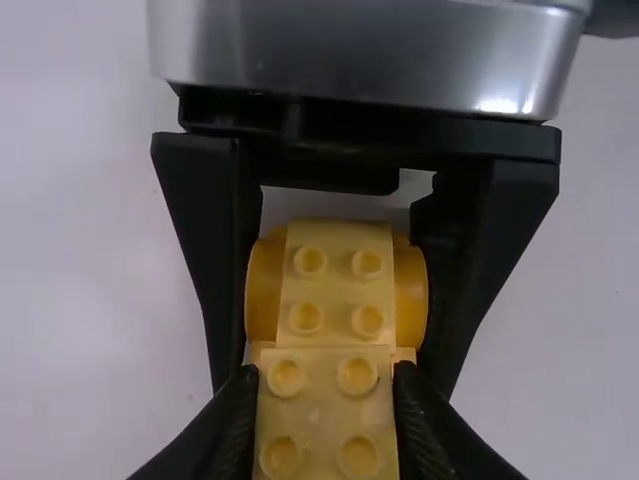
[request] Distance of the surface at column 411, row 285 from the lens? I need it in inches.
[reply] The z-distance from the camera to the surface at column 411, row 285 is 4.4 in.
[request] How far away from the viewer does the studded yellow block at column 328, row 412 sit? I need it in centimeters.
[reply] In camera coordinates, the studded yellow block at column 328, row 412 has a depth of 8.8 cm.
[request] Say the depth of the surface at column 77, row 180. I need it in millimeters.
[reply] Relative to the camera, the surface at column 77, row 180 sits at a depth of 178 mm.
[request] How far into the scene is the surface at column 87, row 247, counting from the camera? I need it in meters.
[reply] In this image, the depth of the surface at column 87, row 247 is roughly 0.162 m.
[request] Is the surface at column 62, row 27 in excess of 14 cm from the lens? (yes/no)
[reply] Yes.
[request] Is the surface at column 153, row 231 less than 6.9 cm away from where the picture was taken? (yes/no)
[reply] No.
